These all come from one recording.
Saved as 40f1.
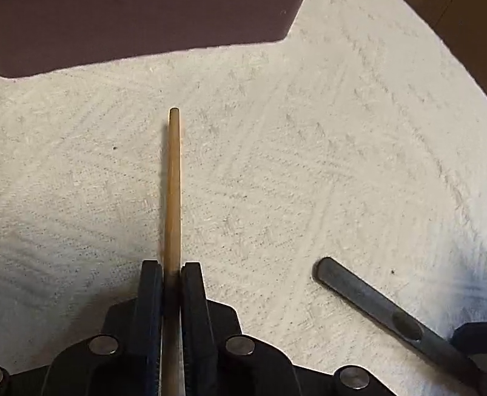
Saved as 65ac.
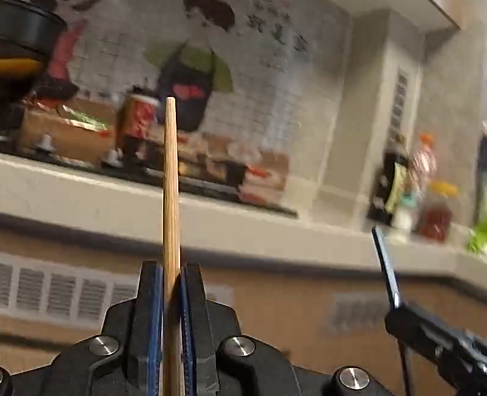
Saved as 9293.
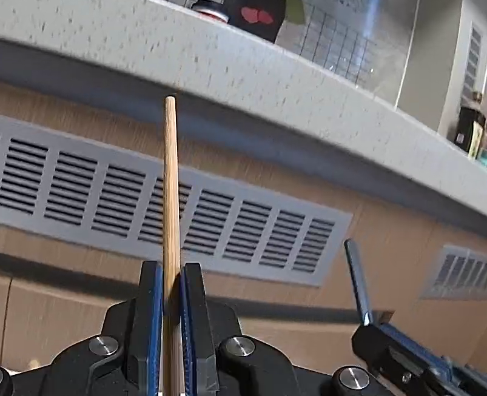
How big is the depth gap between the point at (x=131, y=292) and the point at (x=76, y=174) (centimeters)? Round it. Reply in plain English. I'd say 6 cm.
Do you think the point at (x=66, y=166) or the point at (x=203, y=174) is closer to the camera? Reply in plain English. The point at (x=66, y=166), by the look of it.
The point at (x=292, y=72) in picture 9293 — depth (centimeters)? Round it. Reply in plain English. Roughly 27 cm from the viewpoint.
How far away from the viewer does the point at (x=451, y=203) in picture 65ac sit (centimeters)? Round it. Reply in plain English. The point at (x=451, y=203) in picture 65ac sits about 99 cm away.
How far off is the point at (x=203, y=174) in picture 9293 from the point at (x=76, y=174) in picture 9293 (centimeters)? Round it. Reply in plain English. That's roughly 10 cm.
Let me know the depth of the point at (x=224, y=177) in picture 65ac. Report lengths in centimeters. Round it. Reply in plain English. Somewhere near 71 cm.
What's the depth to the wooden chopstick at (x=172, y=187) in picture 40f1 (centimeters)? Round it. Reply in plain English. About 15 cm.
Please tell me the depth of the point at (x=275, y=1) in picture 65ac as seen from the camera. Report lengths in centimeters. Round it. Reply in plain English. 106 cm or so.
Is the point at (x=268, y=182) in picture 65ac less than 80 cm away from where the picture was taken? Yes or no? No.
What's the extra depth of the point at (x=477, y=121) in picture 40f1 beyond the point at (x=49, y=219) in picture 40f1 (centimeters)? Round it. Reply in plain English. by 11 cm
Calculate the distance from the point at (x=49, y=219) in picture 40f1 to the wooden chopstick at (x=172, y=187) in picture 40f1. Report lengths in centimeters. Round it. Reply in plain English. It's about 5 cm.
